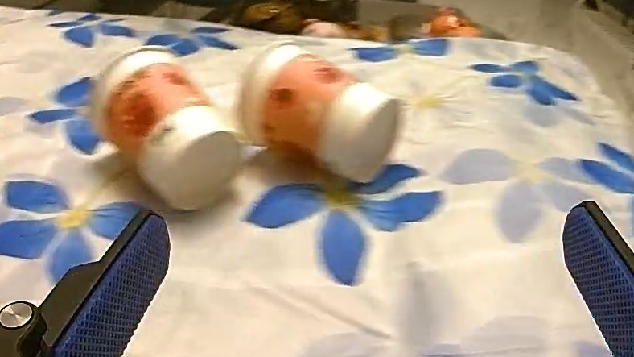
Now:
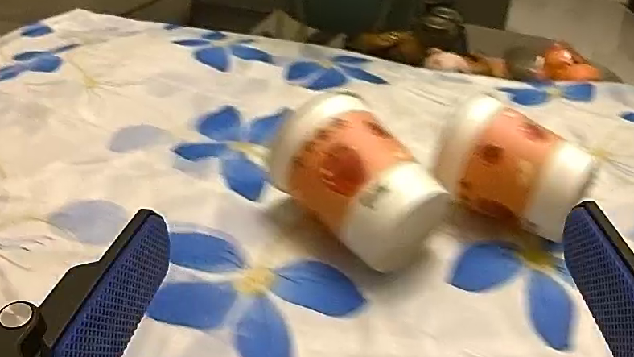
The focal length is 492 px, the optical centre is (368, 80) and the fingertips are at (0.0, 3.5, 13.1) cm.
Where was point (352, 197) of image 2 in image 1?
[145, 138]
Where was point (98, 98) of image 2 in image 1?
out of view
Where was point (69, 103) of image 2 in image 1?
out of view
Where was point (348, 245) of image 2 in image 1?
[151, 185]
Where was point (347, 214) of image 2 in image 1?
[143, 155]
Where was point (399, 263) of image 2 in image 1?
[201, 201]
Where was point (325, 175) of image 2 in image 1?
[126, 121]
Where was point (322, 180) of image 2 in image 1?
[124, 125]
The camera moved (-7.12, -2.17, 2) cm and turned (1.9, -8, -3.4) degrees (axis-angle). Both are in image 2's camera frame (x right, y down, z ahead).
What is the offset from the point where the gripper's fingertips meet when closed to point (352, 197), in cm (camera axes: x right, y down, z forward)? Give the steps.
Same point in image 1: (145, 138)
Lens distortion: too large to triangulate
Estimated depth ≈ 21.5 cm
Right of the camera = (x − centre x) × depth ÷ focal length = (352 − 368) × 21.5 ÷ 492 = -0.7 cm
Down from the camera = (y − centre y) × depth ÷ focal length = (197 − 80) × 21.5 ÷ 492 = 5.1 cm
Offset = (right, down, depth) − fingertips = (-0.7, 5.1, 21.5) − (0.0, 3.5, 13.1) = (-0.7, 1.6, 8.4) cm
Would closing now pinch that exact spot? no
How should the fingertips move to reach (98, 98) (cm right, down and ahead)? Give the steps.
Same point in image 1: out of view, so can't triangulate
Estimated depth ≈ 31.2 cm
Right of the camera ≈ -19.2 cm
Down from the camera ≈ 1.3 cm
Offset = (right, down, depth) − fingertips = (-19.2, 1.3, 31.2) − (0.0, 3.5, 13.1) = (-19.2, -2.2, 18.1) cm
Would closing now pinch that exact spot? no
